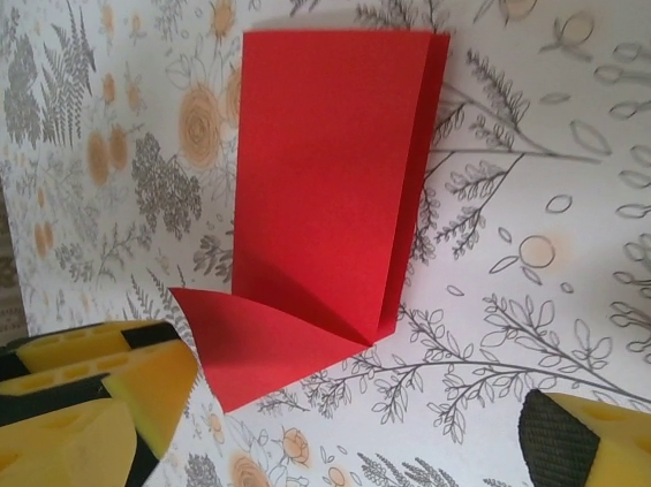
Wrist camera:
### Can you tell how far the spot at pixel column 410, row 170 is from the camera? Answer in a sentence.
The spot at pixel column 410, row 170 has a depth from the camera of 5.3 inches.

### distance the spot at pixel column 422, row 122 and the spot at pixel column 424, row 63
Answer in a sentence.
Measured in 3D, the distance from the spot at pixel column 422, row 122 to the spot at pixel column 424, row 63 is 0.6 inches.

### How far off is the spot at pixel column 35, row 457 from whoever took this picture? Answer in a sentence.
The distance between the lens and the spot at pixel column 35, row 457 is 2.6 inches.

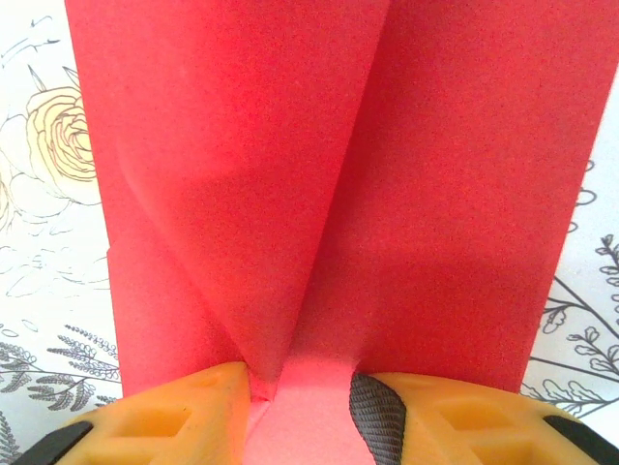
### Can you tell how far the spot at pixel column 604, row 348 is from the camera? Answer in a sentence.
The spot at pixel column 604, row 348 has a depth from the camera of 2.8 inches.

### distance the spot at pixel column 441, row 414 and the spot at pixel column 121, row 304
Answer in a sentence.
Measured in 3D, the distance from the spot at pixel column 441, row 414 to the spot at pixel column 121, row 304 is 3.1 inches.

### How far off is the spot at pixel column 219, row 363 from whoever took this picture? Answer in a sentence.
The distance between the lens and the spot at pixel column 219, row 363 is 3.7 inches.

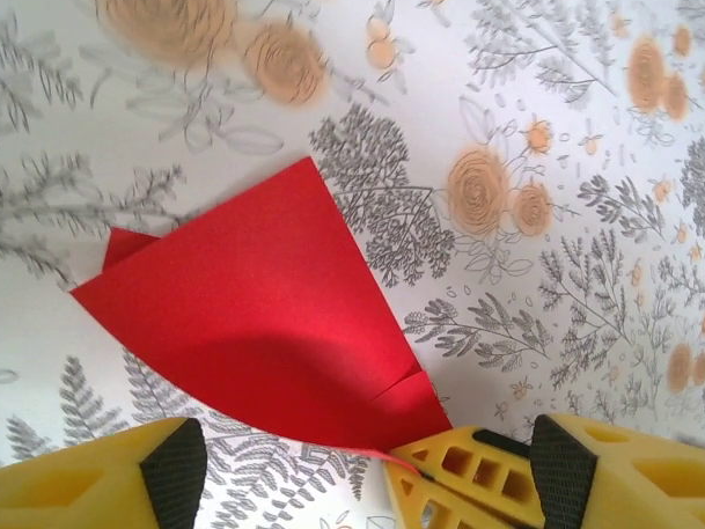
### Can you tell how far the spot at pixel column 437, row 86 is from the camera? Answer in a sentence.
The spot at pixel column 437, row 86 has a depth from the camera of 7.8 inches.

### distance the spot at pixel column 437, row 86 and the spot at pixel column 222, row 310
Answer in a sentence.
Measured in 3D, the distance from the spot at pixel column 437, row 86 to the spot at pixel column 222, row 310 is 5.2 inches.

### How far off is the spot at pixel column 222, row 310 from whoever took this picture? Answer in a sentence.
The distance between the lens and the spot at pixel column 222, row 310 is 6.0 inches.

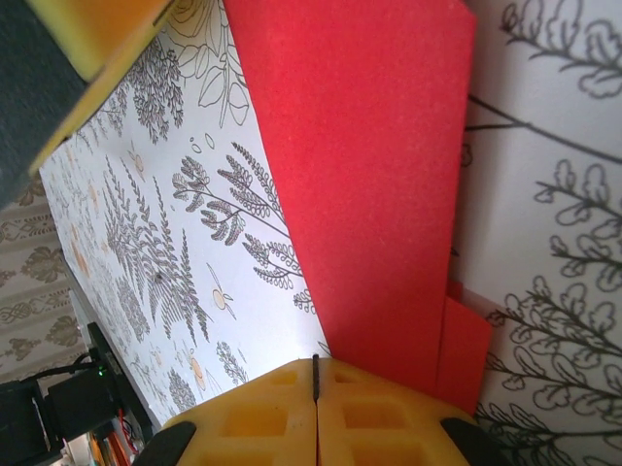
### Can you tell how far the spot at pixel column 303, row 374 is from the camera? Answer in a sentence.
The spot at pixel column 303, row 374 has a depth from the camera of 3.2 inches.

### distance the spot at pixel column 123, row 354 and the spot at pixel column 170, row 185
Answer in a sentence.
Measured in 3D, the distance from the spot at pixel column 123, row 354 to the spot at pixel column 170, row 185 is 11.8 inches.

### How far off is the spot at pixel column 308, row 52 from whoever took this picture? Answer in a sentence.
The distance between the lens and the spot at pixel column 308, row 52 is 2.6 inches.

